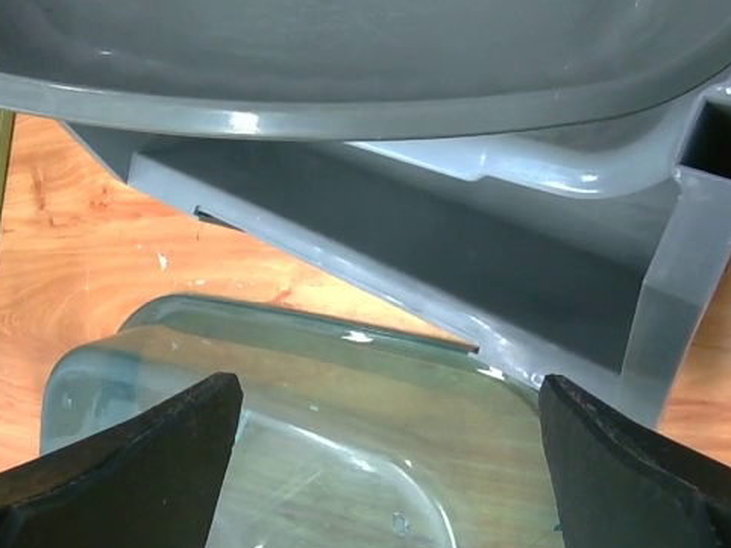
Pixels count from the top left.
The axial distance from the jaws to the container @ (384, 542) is 4.2 cm.
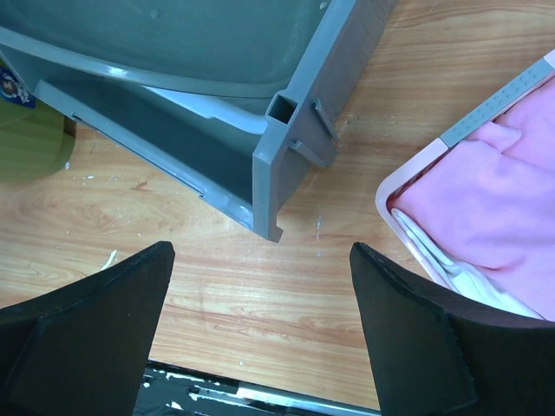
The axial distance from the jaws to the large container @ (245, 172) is 14.6 cm.
